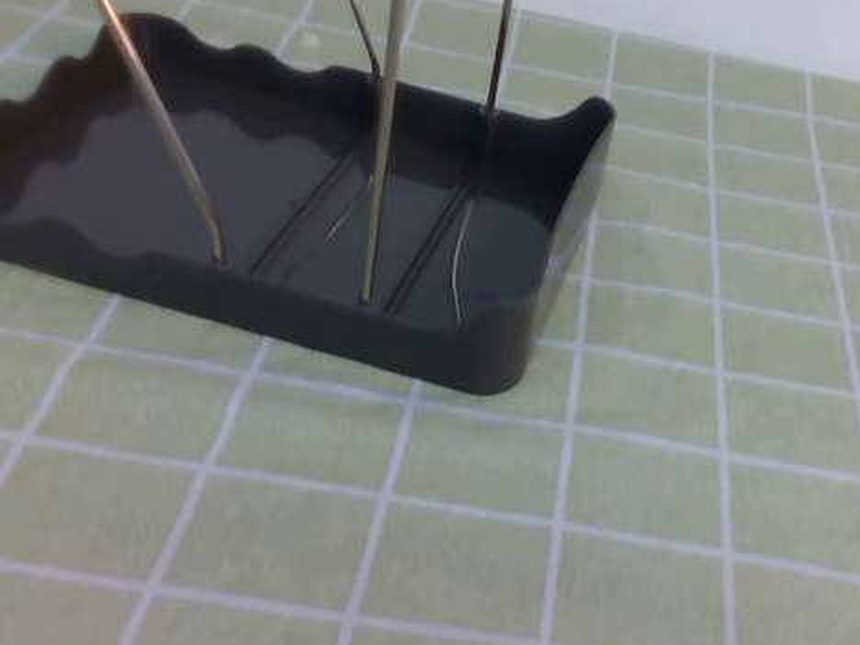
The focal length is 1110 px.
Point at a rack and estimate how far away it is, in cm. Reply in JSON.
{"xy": [274, 219], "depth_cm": 39.8}
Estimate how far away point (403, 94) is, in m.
0.452
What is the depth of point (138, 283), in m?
0.349
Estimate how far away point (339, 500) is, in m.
0.305
